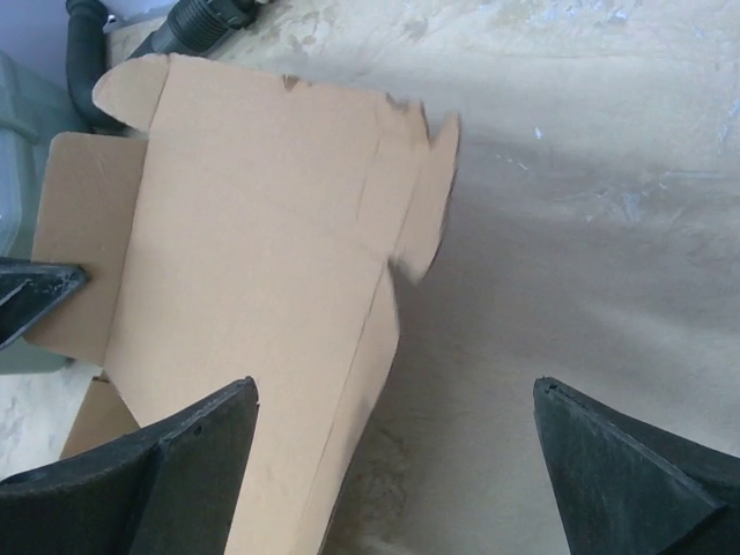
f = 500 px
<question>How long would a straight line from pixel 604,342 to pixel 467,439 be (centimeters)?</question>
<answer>approx. 8.4 centimeters</answer>
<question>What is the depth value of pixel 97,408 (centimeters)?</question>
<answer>approx. 39.1 centimeters</answer>
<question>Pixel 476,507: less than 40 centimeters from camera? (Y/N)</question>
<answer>Y</answer>
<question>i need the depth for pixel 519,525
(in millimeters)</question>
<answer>approx. 225 millimeters</answer>
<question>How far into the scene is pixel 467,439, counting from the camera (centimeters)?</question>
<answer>approx. 25.1 centimeters</answer>
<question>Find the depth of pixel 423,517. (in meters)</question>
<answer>approx. 0.256 meters</answer>
